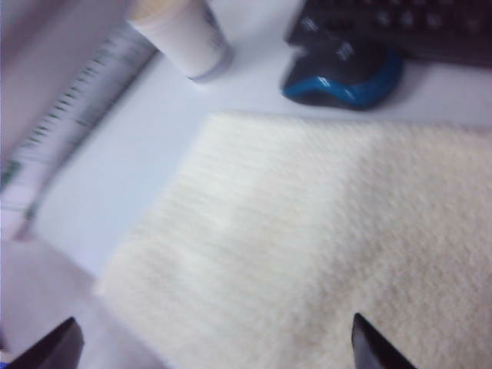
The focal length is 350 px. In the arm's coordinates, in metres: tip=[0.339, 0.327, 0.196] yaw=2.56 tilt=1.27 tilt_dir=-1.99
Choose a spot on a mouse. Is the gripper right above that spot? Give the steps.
Mouse: at (346, 74)
Where the gripper would land: below the picture
Error right in the picture ≈ 0.042 m
Error up in the picture ≈ 0.189 m
Picture right, in the arm's axes = (cos(yaw), sin(yaw)) = (cos(2.56), sin(2.56)) = (-0.836, 0.549)
Picture up, in the arm's axes = (-sin(yaw), cos(yaw)) = (-0.549, -0.836)
Move = error right × picture right + error up × picture up = 0.042 × (-0.836, 0.549) + 0.189 × (-0.549, -0.836) = (-0.139, -0.135) m
New position = tip + move = (0.339, 0.327) + (-0.139, -0.135) = (0.200, 0.192) m
Distance to move = √((-0.139)² + (-0.135)²) = 0.194 m
Lined up (within 0.02 m)? 0.194 ≥ 0.02, so no
